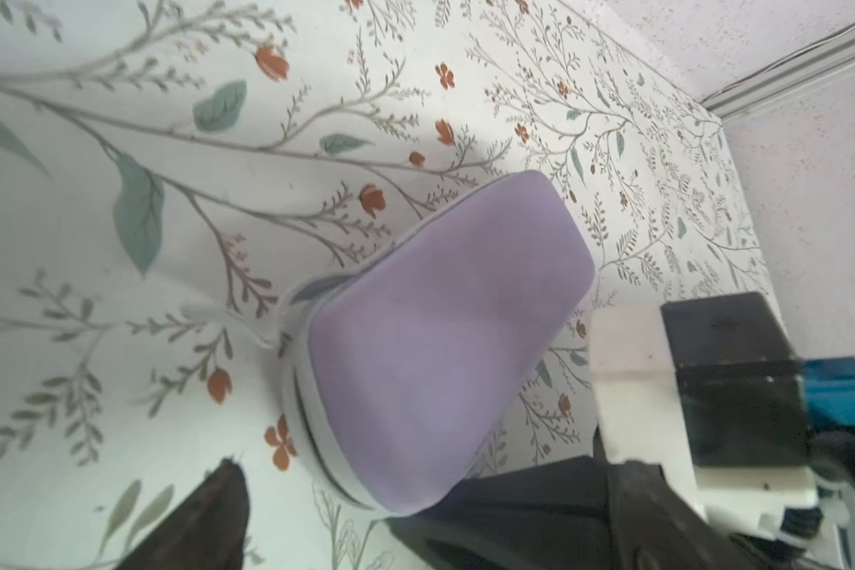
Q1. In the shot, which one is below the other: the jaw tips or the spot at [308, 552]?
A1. the spot at [308, 552]

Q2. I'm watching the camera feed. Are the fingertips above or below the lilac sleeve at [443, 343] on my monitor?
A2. below

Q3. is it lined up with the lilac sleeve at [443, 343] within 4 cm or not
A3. yes

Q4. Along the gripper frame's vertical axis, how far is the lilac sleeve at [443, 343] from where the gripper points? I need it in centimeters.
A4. 2.0 down

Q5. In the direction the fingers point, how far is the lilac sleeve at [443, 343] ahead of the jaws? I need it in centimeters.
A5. 6.4

